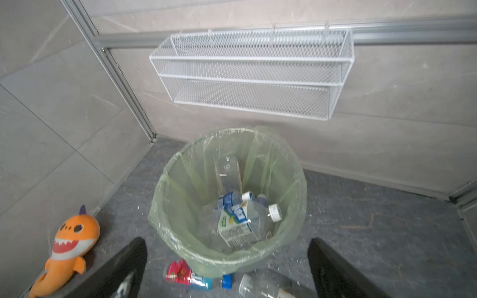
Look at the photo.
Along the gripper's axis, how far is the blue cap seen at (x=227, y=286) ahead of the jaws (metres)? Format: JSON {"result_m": 0.16}
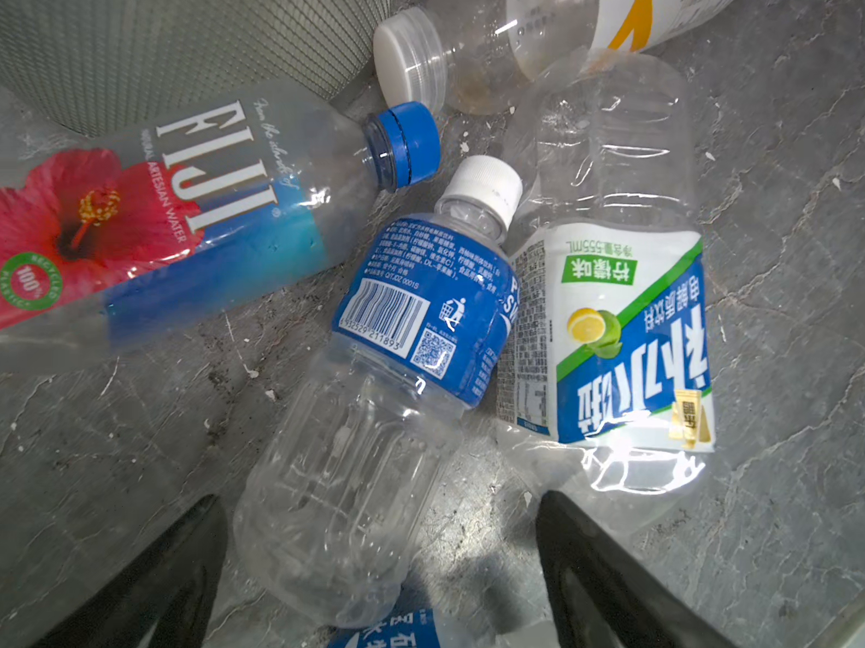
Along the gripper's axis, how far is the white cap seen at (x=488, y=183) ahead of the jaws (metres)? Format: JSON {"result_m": 0.09}
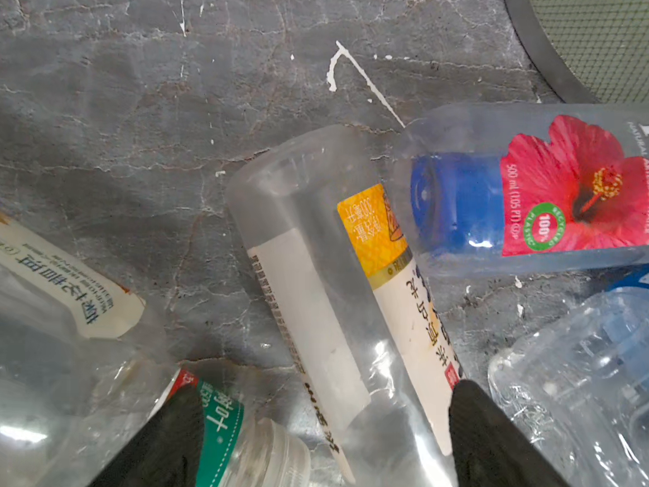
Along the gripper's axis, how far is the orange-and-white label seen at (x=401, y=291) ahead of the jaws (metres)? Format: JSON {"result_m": 0.04}
